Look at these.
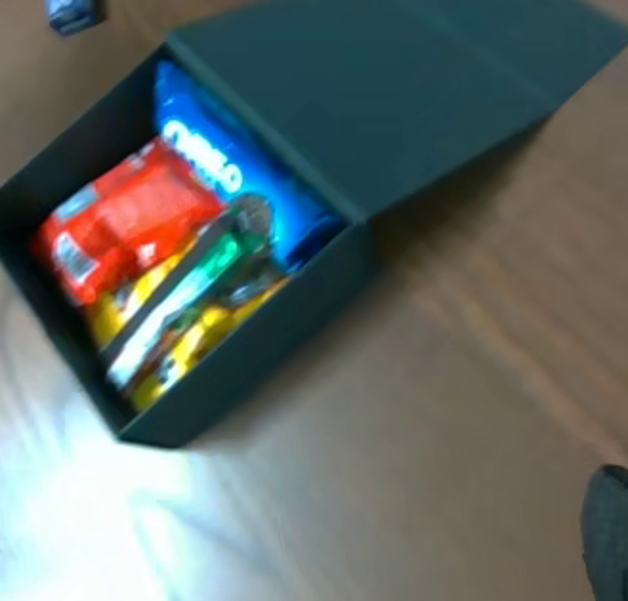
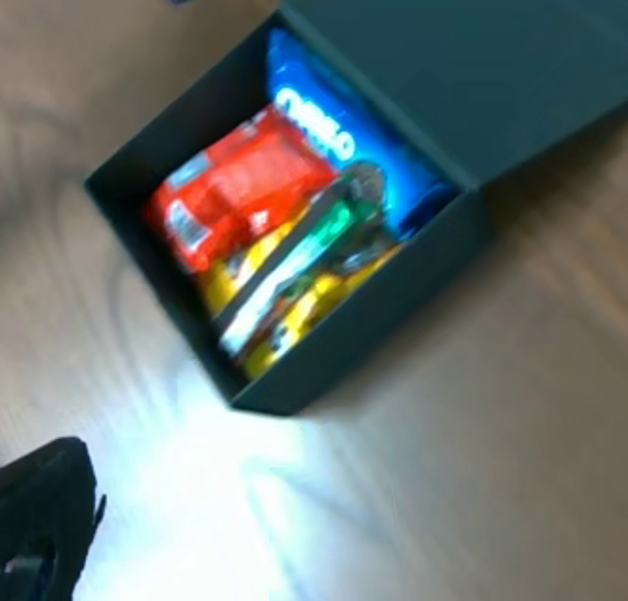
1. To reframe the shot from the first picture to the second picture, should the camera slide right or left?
left
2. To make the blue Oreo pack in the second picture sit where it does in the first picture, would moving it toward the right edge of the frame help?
no
